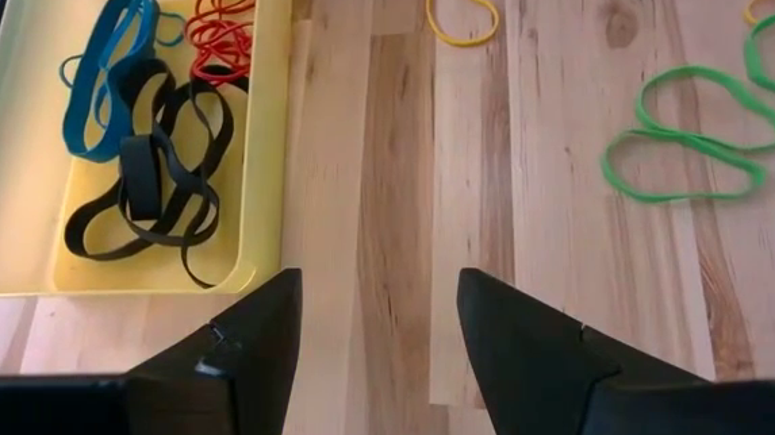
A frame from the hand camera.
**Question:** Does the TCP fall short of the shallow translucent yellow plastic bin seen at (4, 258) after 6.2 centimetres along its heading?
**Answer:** Yes

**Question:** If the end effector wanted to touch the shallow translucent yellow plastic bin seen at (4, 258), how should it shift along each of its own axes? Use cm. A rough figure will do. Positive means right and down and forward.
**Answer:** -23, 6, 15

